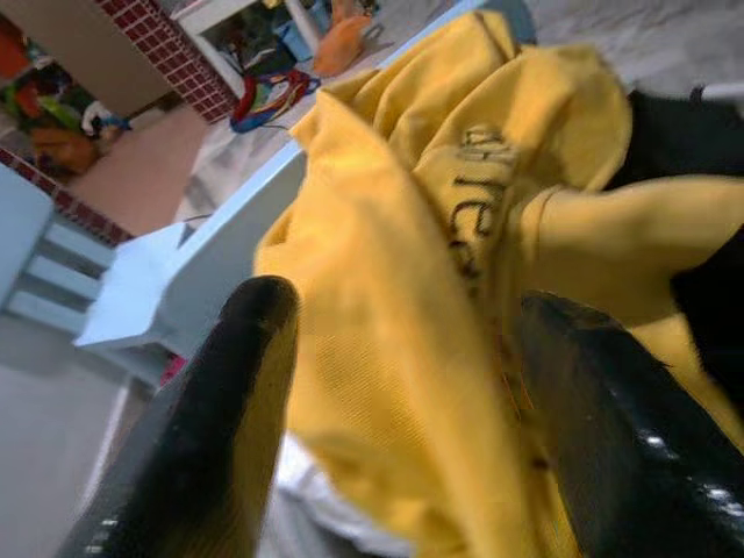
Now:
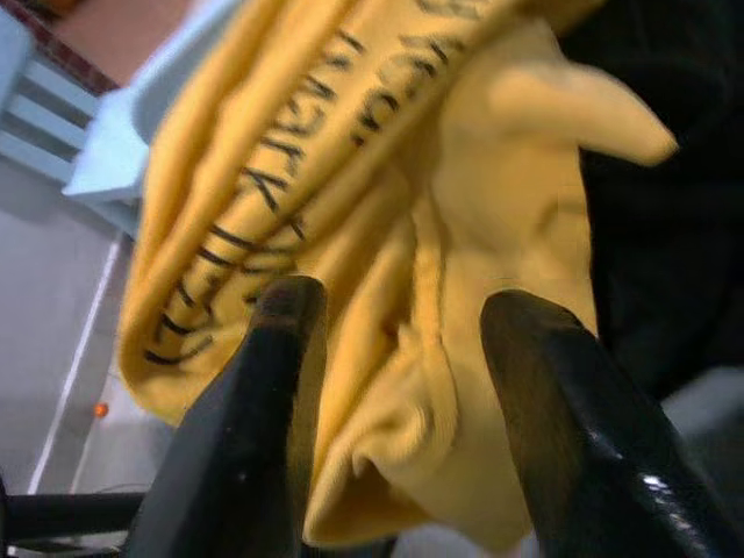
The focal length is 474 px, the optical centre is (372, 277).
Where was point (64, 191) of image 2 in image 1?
[76, 342]
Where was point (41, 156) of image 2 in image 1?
[56, 310]
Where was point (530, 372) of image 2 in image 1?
on the gripper
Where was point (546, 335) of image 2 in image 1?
on the gripper
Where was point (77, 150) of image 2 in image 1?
[91, 301]
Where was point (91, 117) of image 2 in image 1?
[106, 268]
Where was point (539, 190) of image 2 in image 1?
hidden
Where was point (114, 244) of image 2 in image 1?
[123, 389]
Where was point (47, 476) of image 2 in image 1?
out of view
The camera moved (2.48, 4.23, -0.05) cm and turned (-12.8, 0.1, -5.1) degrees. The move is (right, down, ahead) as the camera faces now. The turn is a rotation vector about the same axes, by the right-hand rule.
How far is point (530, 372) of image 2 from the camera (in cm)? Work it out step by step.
Same point in image 1: it moves with the camera, so can't triangulate
Estimated depth ≈ 7.6 cm
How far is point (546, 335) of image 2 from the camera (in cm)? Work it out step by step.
Same point in image 1: it moves with the camera, so can't triangulate
Estimated depth ≈ 7.4 cm
